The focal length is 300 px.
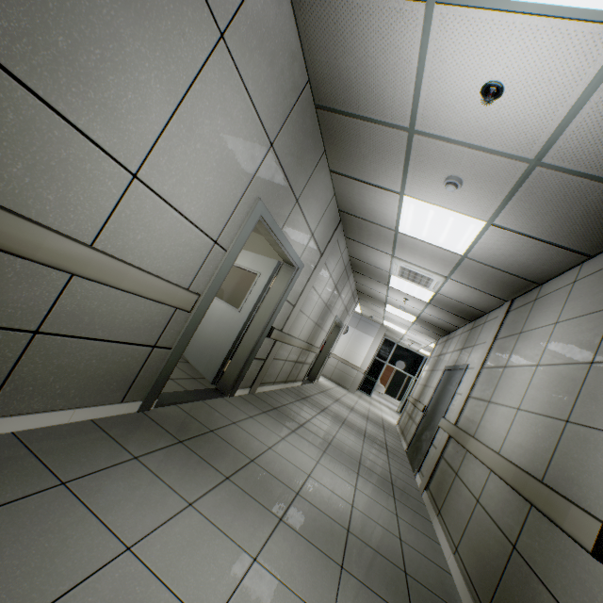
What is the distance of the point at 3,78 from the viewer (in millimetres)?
1118

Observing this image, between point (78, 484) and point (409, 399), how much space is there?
9732mm

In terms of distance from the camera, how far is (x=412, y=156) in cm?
295

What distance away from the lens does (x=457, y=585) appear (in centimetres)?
254

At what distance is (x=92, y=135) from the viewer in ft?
4.75

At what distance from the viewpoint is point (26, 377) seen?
167 centimetres

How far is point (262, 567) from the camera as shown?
1.70m

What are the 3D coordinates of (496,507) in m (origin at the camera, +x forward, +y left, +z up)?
(2.59, -1.67, -1.77)

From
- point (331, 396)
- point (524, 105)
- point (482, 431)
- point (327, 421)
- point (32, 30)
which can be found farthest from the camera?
point (331, 396)

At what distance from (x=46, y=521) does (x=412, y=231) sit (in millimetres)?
4488

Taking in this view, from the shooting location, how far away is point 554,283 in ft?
11.8

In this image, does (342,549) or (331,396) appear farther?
(331,396)

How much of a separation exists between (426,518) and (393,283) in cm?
457

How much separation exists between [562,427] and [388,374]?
27.6 meters

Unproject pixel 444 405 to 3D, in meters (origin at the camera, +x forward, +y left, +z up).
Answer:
(5.63, -2.67, -1.95)

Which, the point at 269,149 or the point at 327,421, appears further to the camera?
the point at 327,421

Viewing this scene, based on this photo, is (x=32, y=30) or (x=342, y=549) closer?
(x=32, y=30)

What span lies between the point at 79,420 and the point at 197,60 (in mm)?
2441

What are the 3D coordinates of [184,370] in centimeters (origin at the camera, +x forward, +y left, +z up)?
(434, 169, -100)

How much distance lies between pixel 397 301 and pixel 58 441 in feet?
25.7

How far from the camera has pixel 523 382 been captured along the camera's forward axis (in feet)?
10.4

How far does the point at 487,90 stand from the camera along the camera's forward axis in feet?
6.67

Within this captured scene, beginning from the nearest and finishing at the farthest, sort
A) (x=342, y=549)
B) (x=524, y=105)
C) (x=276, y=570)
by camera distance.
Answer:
(x=276, y=570), (x=524, y=105), (x=342, y=549)
